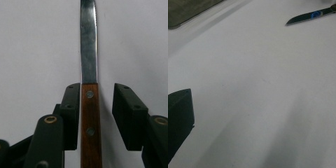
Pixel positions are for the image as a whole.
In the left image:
[request] Ranking the brown wooden handle located at <89, 118> and pixel <141, 10> by distance from the camera, which comes out farther?
[reply] pixel <141, 10>
[request] Tell me how far into the scene pixel <89, 131> sits, measured from the camera. (in inches)
[reply] about 3.5 inches
[request] What's the camera depth reading for pixel <47, 19>, in inches?
[reply] about 5.7 inches
[request] distance camera pixel <78, 149>
(in inches)
[reply] about 4.1 inches
[request] Do you think pixel <103, 59> or pixel <138, 107> is closer to the camera?
[reply] pixel <138, 107>
[request] depth from camera for pixel <81, 116>
(in inches)
[reply] about 3.6 inches
